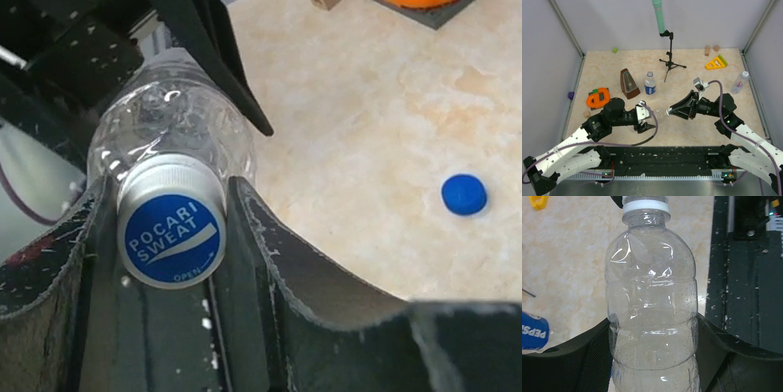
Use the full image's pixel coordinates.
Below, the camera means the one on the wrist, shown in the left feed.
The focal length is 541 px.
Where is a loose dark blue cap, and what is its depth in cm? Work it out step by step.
Pixel: (463, 193)
Endpoints: (464, 174), (464, 216)
Size in pixels = 216 - 174 = 42 px
Actual size ≈ 3.1 cm
Distance from the camera = focal length · actual size / size in pixels = 541 · 3.1 / 42 = 39.9 cm
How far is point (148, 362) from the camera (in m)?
0.442
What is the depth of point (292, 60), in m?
0.614
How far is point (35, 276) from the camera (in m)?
0.082
